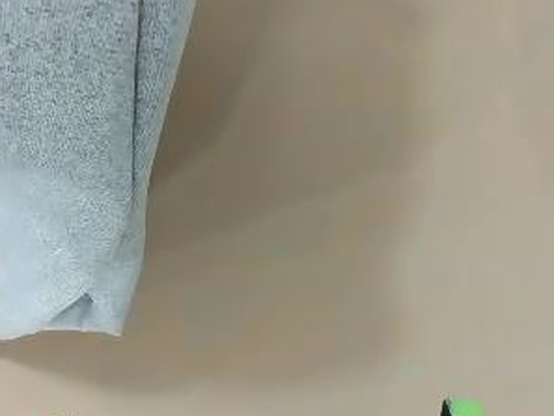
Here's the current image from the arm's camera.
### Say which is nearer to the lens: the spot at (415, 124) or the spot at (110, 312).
spot at (110, 312)

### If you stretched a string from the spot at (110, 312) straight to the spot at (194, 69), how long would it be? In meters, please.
0.209

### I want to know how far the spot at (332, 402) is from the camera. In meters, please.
0.366

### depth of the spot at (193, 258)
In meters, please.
0.399

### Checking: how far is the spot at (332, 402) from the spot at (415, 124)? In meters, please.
0.170

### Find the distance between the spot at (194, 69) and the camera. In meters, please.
0.433

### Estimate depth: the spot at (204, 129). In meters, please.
0.420

